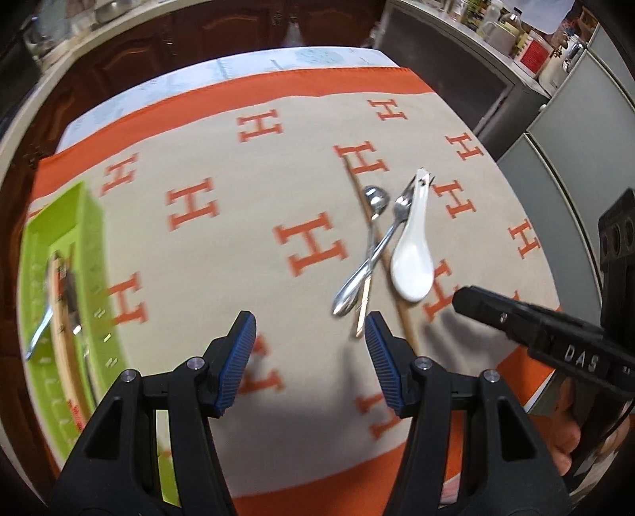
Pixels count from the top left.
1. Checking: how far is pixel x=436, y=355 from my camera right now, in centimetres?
17.4 cm or so.
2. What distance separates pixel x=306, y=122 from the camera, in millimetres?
About 251 mm.
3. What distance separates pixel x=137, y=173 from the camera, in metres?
0.208 m, roughly.
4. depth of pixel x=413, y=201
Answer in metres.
I'd estimate 0.211 m.
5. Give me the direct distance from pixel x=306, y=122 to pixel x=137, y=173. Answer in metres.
Approximately 0.198 m.
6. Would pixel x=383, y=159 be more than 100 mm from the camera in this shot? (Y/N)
Y
